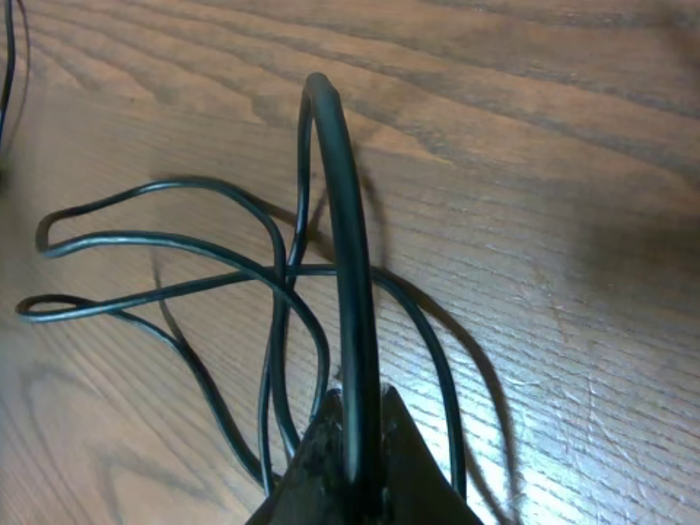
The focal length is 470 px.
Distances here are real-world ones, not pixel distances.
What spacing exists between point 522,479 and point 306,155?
14.9 centimetres

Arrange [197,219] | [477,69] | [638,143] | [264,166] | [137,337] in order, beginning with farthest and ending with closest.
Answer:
1. [137,337]
2. [197,219]
3. [264,166]
4. [477,69]
5. [638,143]

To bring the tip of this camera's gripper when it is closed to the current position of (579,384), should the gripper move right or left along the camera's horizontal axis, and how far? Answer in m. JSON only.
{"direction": "right", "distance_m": 0.071}

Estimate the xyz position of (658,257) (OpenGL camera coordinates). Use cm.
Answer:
(8.9, 0.1, -13.6)

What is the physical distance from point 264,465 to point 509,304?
0.432 feet

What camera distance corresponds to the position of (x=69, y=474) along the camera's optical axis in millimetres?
309

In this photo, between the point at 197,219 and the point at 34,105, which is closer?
the point at 197,219

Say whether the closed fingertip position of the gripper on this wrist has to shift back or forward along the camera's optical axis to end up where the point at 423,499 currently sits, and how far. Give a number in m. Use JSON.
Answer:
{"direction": "back", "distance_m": 0.035}

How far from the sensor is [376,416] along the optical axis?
0.066 meters

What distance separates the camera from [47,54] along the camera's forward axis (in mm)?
345

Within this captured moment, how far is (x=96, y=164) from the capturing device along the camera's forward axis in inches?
11.89

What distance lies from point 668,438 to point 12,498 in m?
0.427

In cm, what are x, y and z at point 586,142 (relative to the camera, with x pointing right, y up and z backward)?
(7.4, 3.8, -14.7)

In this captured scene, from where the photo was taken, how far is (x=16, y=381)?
35.4cm

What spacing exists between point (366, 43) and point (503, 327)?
125mm

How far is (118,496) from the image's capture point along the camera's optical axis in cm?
27.8

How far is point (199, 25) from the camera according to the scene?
251 mm

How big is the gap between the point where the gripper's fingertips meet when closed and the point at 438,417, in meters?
0.086

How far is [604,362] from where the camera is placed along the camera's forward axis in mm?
142

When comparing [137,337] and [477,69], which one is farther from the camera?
[137,337]

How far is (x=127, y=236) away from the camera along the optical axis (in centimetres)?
27.1

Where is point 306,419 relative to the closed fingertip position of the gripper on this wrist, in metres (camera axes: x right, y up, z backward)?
(-0.019, -0.033, -0.109)

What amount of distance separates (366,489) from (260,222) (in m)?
0.172

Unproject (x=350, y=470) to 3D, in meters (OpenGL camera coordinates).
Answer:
(0.000, -0.029, -0.066)

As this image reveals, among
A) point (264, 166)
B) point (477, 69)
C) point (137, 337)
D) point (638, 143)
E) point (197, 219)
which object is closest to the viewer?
point (638, 143)

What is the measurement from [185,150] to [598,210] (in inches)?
7.94
